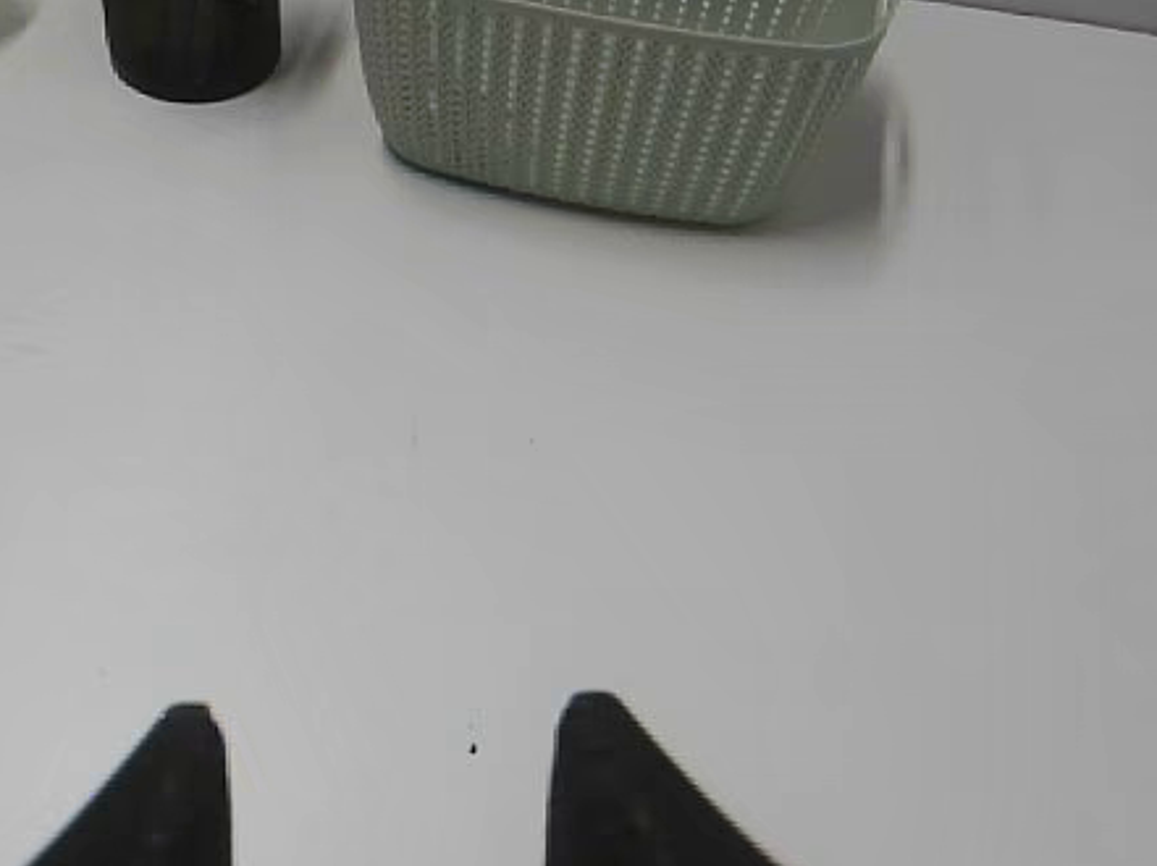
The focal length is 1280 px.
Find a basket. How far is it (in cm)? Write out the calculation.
Position in the image: (662, 85)
Opposite edges: (368, 89), (851, 89)
Span in pixels = 851 - 368 = 483 px
Physical span ≈ 17.9 cm
Depth = focal length · physical span / span in pixels = 1280 · 17.9 / 483 = 47.4 cm
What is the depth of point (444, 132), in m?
0.502
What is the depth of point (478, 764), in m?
0.364
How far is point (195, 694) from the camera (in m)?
0.375
